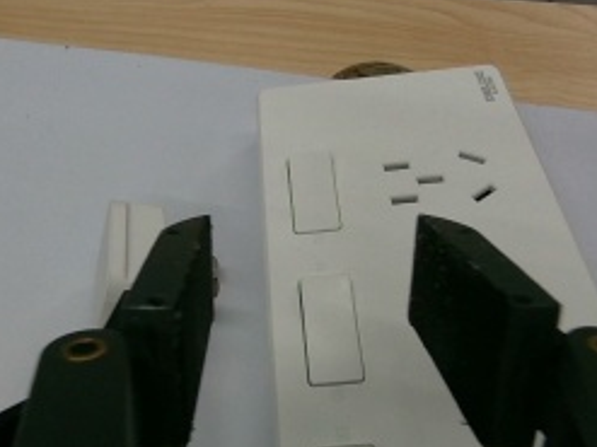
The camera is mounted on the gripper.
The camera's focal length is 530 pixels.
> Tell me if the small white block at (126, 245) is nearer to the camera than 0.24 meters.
Yes.
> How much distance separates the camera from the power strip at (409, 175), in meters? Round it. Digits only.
0.16
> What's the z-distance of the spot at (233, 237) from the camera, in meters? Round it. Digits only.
0.18
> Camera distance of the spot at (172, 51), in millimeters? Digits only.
273
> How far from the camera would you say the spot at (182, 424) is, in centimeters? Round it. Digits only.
7
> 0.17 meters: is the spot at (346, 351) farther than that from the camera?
No.
